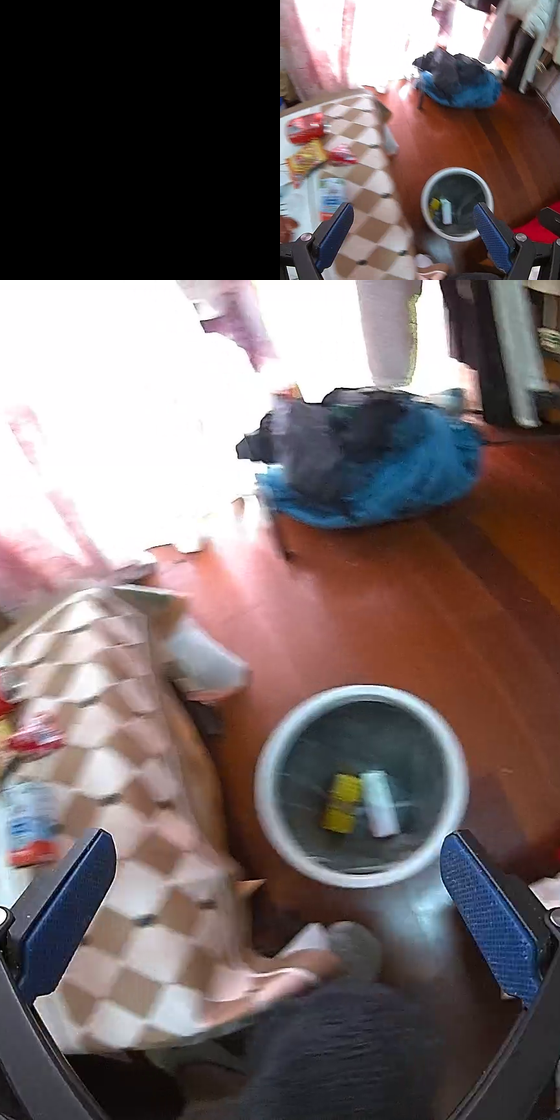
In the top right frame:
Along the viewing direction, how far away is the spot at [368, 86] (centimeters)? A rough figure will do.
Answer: Estimated at 112 cm.
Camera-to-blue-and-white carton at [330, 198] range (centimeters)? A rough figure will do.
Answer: It's about 25 cm away.
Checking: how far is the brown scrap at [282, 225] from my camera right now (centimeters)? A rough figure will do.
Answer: I'd estimate 21 cm.
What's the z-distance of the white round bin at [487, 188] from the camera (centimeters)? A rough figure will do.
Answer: I'd estimate 51 cm.
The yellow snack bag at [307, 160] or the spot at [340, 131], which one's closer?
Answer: The yellow snack bag at [307, 160] is nearer the lens.
